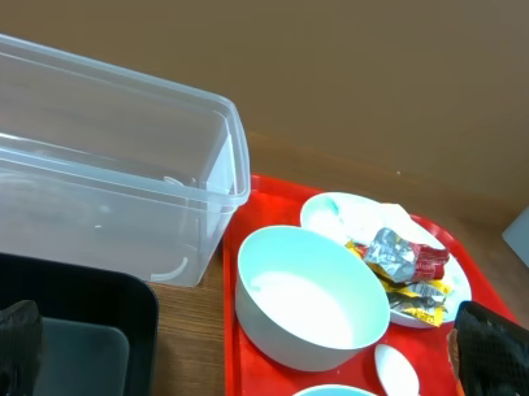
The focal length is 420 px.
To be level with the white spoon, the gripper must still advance 14.4 centimeters.
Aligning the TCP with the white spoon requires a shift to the right.
